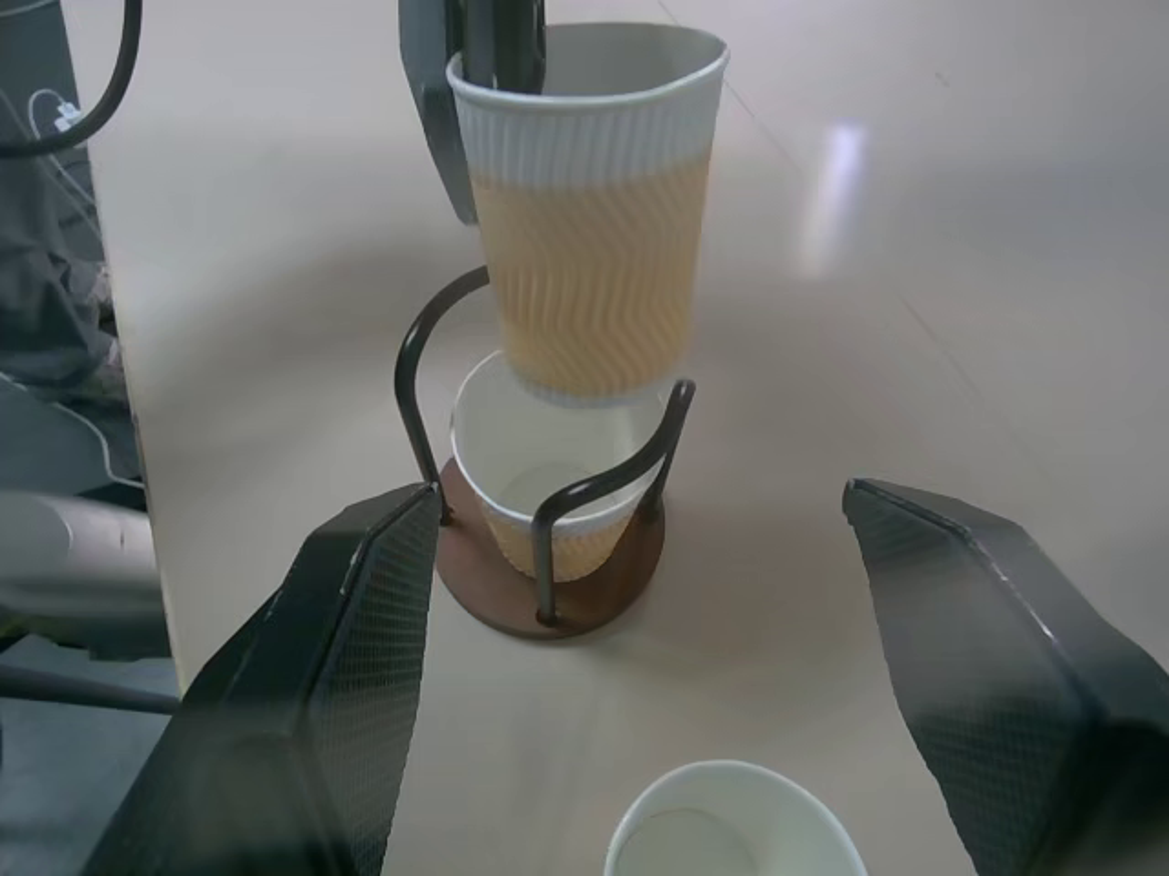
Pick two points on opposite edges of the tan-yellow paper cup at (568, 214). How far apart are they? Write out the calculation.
True size ≈ 5.5 cm
Endpoints: (480, 233), (705, 186)
Size in the image = sqrt((705 - 480)^2 + (233 - 186)^2) = 230 px
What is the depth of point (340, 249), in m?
0.398
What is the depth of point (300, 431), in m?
0.343
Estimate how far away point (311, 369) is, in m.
0.360
